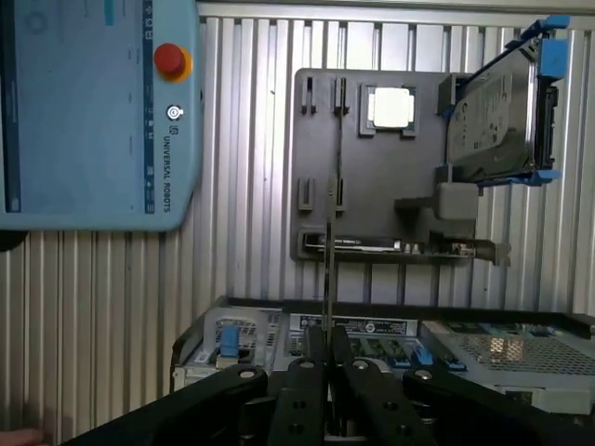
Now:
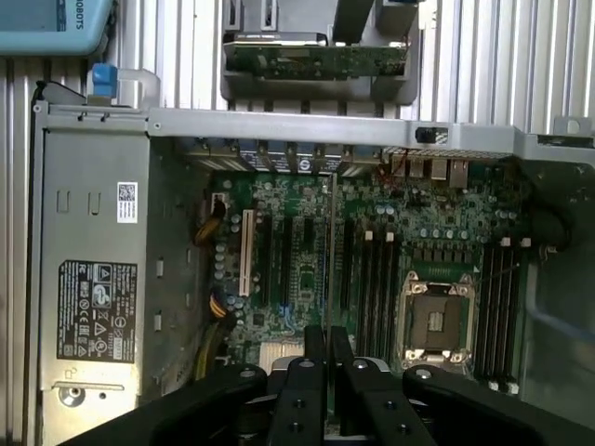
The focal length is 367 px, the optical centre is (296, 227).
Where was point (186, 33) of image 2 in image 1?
[258, 200]
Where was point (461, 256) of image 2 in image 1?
hidden
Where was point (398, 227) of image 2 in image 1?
hidden
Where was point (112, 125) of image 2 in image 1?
hidden
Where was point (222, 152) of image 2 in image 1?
hidden
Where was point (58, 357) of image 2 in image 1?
out of view
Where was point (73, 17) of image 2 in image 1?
[161, 201]
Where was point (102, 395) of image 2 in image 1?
out of view
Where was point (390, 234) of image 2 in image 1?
hidden
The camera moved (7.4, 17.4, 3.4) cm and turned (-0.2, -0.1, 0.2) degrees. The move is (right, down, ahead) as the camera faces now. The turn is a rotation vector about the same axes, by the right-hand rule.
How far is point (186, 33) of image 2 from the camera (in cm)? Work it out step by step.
Match in image 1: (258, 200)
Lens distortion: small
Without the rotation = (258, 200) rotated by (0.2, 0.1, -0.2) degrees = (259, 199)
Shift in y = 199 - 33 = 166 px
Pixels from centre = 199 - 227 = -28 px
Depth = (focal length × move down - pixels from centre × move ahead) / shift = (367 × 17.4 - (-28) × 3.4) / 166 = (6385.8 - (-95.2)) / 166 = 6481 / 166 = 39.0 cm
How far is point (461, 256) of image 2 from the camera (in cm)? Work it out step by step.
Match in image 1: hidden, so can't triangulate
Depth ≈ 36.7 cm
